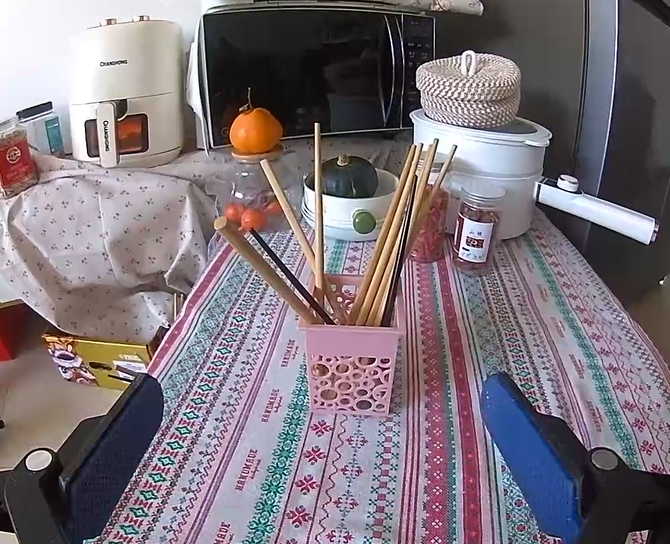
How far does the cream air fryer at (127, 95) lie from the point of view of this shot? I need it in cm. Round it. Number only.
60

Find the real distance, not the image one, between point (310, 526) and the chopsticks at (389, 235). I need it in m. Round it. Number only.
0.23

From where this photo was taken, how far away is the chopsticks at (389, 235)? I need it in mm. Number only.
321

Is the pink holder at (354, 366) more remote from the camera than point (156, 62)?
No

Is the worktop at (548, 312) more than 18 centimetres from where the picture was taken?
Yes

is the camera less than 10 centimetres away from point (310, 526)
No

